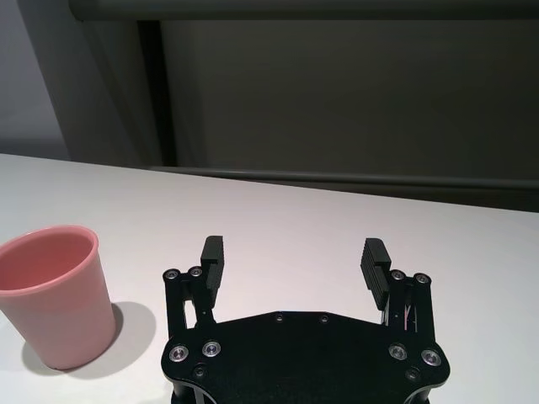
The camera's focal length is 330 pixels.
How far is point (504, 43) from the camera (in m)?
0.765
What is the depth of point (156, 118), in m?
0.974
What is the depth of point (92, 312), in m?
0.224
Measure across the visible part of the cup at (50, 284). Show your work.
True size ≈ 9.9 cm
Edges: (39, 230), (68, 367)
Size in pixels = √((68 - 39)² + (367 - 230)²) = 140 px
